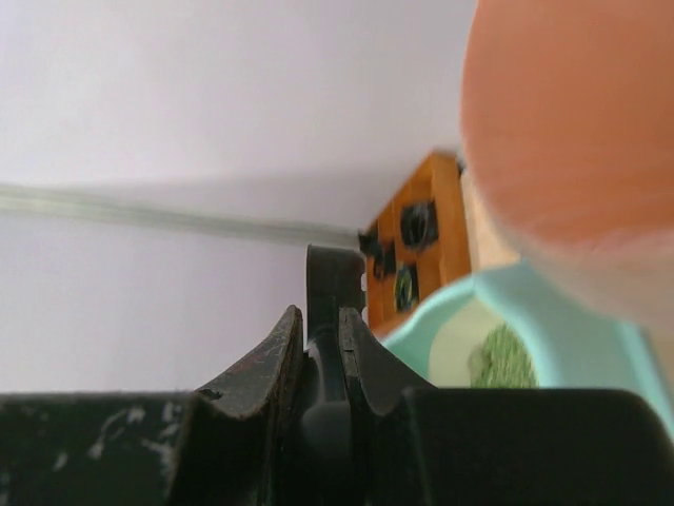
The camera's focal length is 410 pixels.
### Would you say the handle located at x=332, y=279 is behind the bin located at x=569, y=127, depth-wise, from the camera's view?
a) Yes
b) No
b

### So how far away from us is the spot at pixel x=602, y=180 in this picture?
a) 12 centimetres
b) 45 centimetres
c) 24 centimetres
c

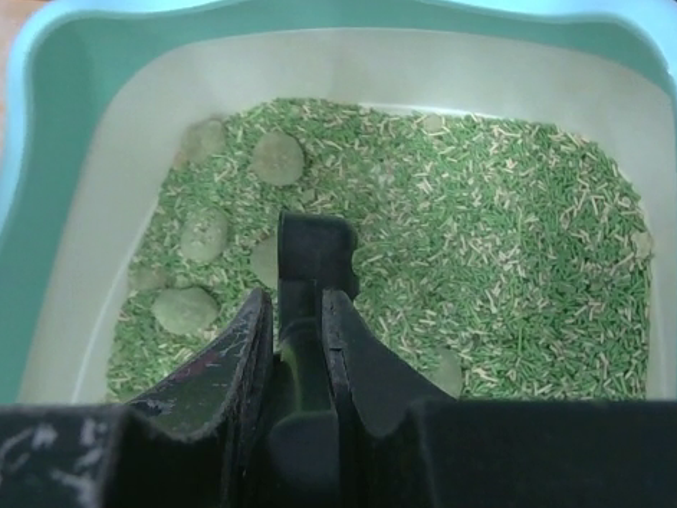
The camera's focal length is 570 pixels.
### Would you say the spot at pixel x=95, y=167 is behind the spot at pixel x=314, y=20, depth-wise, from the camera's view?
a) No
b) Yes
b

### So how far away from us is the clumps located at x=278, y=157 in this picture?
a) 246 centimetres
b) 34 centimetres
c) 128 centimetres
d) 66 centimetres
b

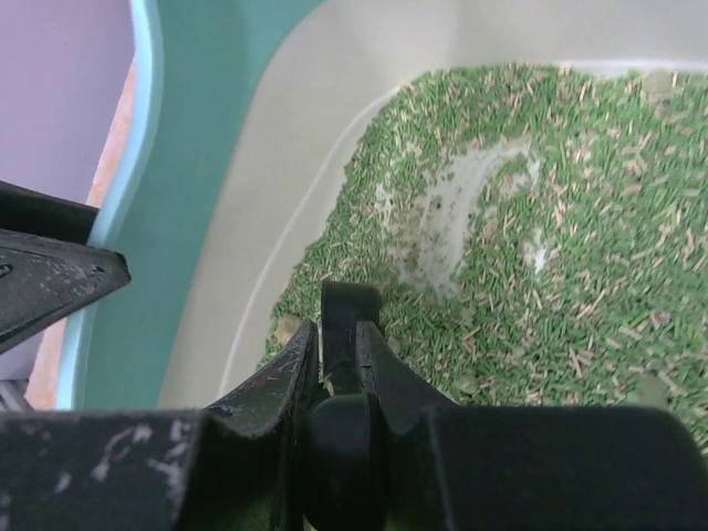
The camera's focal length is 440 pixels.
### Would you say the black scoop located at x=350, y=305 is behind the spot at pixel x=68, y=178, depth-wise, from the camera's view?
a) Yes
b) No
b

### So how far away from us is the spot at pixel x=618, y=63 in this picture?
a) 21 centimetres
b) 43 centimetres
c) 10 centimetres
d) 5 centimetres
a

